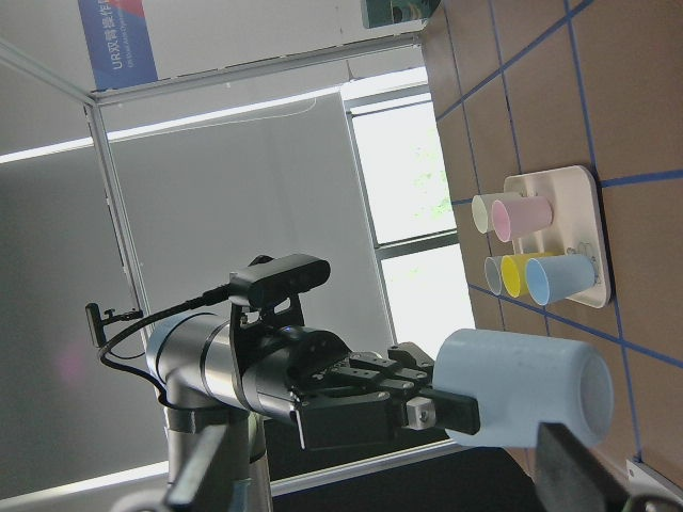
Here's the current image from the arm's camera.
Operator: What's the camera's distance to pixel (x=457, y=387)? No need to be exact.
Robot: Roughly 0.29 m.
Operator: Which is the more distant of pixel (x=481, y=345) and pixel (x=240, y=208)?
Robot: Pixel (x=240, y=208) lies farther out.
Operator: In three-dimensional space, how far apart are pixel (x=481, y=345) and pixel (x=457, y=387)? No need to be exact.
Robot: Best guess: 0.03 m.
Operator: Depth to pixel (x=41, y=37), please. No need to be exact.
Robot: Roughly 2.15 m.
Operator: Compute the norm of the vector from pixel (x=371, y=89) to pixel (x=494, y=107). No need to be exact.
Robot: I get 1.40 m.
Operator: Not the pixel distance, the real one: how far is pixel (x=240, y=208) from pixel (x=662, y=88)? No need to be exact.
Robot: I'd say 1.99 m.
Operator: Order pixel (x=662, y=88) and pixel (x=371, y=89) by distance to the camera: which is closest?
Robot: Should be pixel (x=662, y=88).
